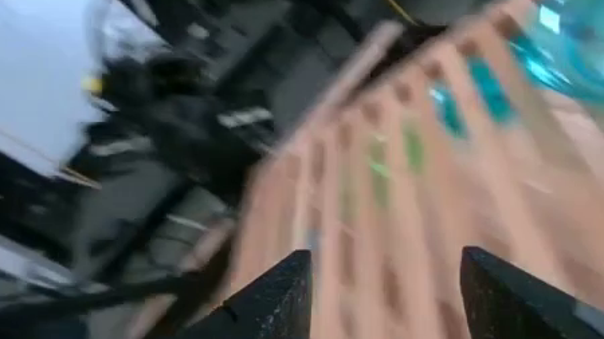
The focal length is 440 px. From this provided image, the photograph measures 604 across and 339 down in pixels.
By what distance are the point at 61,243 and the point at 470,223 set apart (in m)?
3.82

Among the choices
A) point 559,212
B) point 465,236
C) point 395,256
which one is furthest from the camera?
point 395,256

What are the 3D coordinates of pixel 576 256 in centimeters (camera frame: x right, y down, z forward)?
(10.4, 3.3, 15.3)

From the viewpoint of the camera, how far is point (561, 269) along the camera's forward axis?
15.4cm

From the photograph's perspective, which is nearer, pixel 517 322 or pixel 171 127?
pixel 517 322

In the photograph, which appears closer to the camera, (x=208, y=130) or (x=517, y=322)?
(x=517, y=322)

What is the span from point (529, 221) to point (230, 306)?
0.493ft

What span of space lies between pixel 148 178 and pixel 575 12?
1.05m

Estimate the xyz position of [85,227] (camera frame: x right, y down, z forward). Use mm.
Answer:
(-588, 160, 1247)

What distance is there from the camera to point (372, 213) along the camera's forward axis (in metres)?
0.26

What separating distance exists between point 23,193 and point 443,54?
361.1 cm

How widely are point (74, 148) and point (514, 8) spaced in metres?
3.38

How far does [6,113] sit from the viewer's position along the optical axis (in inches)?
119.39

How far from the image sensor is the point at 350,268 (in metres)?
0.24

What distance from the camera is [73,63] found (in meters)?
3.04

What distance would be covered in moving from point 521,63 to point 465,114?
0.141ft

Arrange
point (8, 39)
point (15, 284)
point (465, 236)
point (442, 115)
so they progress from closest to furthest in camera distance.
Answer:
point (465, 236) → point (442, 115) → point (15, 284) → point (8, 39)

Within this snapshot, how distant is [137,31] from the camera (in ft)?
10.10

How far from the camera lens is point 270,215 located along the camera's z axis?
0.34 meters

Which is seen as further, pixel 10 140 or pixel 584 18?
pixel 10 140

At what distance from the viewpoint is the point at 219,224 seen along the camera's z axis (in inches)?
31.97

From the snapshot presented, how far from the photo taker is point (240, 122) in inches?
18.75

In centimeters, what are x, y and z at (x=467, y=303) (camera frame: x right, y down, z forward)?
(3.8, 3.0, 9.4)
